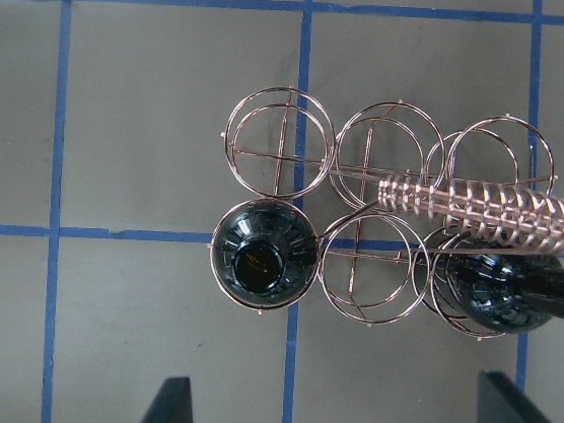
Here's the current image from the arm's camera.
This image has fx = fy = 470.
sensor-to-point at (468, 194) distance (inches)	6
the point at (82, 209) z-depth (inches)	19
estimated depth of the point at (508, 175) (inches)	19
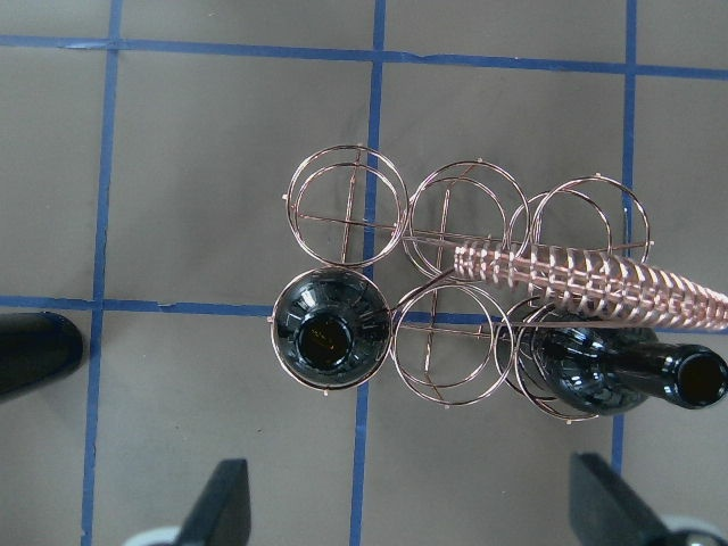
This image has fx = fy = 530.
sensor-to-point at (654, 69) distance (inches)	19
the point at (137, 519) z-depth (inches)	19
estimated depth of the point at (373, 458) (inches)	19
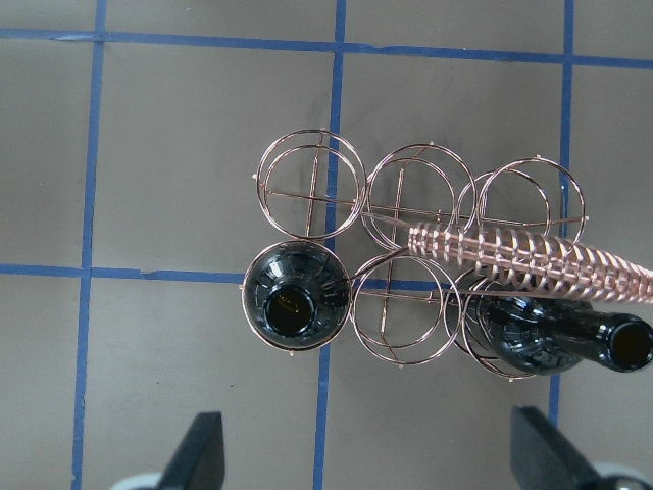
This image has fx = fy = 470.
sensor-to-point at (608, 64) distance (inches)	19
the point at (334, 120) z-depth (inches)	19
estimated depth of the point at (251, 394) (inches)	19
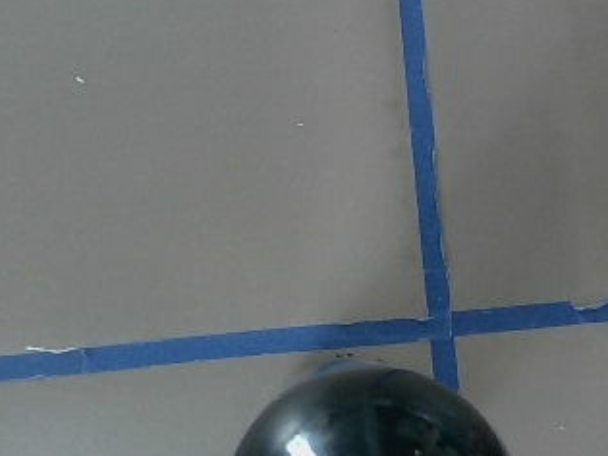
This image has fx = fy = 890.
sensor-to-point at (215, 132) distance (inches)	15
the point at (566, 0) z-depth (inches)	15
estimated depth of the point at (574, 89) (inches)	14
